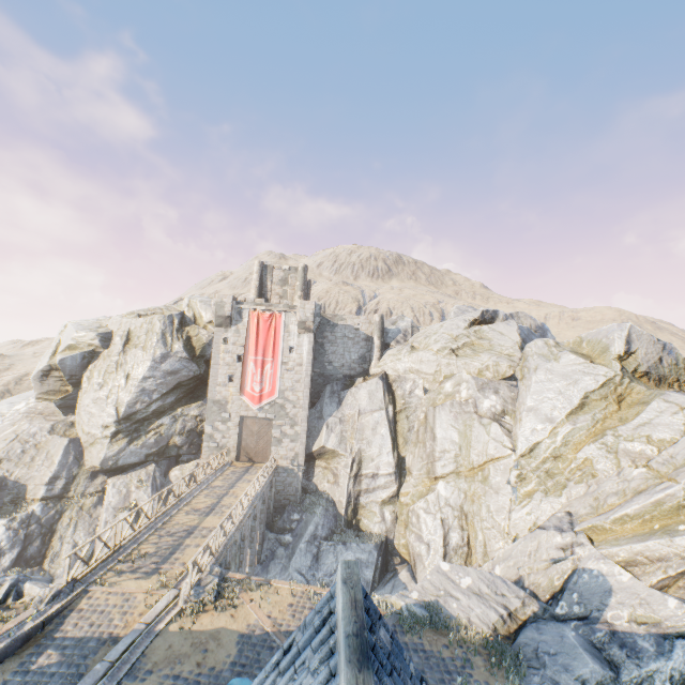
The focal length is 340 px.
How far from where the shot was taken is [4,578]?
1185 cm

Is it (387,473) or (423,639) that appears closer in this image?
(423,639)

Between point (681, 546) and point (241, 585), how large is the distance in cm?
1523

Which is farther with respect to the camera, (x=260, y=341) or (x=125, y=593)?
(x=260, y=341)

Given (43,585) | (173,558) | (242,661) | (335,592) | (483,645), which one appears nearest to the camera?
(335,592)

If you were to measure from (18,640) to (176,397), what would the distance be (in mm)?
22776

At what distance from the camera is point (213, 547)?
1441 cm

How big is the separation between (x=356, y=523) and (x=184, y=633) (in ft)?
59.0

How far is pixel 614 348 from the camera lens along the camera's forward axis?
20.7 metres

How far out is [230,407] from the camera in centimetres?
3056

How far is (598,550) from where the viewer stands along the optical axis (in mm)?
12844

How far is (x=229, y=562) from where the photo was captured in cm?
1739

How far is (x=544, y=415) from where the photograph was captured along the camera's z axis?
2047 cm

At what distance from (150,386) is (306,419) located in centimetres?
1416

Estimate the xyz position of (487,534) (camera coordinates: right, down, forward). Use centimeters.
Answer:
(818, 1084, 1933)

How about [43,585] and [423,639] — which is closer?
[423,639]

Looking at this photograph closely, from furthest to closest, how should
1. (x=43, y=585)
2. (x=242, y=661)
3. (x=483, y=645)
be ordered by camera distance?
1. (x=43, y=585)
2. (x=483, y=645)
3. (x=242, y=661)

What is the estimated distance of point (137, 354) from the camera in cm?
3166

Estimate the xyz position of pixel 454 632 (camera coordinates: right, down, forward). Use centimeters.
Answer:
(361, 934, 1105)

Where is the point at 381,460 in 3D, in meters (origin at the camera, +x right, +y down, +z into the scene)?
(3.18, 9.64, 27.91)

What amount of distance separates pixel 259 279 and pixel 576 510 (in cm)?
3209

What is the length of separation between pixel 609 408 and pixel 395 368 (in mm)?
16425

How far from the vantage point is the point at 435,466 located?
23.9 meters
